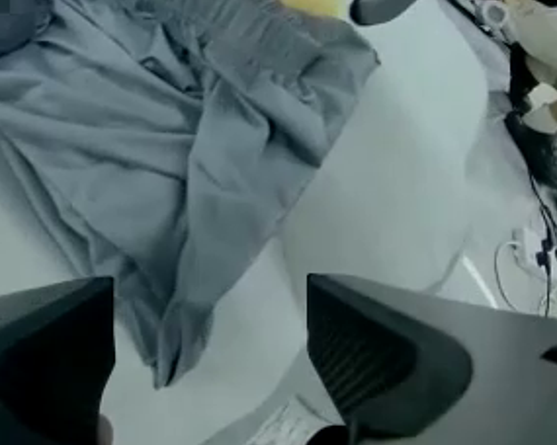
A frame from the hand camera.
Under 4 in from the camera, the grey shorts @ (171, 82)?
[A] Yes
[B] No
B
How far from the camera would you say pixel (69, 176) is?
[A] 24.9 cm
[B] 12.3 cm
B
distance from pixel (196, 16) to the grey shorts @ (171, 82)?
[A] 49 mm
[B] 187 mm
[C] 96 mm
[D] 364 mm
A
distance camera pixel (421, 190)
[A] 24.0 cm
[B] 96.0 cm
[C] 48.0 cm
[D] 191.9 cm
A
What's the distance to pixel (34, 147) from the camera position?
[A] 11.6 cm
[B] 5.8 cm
A
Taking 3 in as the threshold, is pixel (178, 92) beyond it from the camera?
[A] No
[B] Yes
B
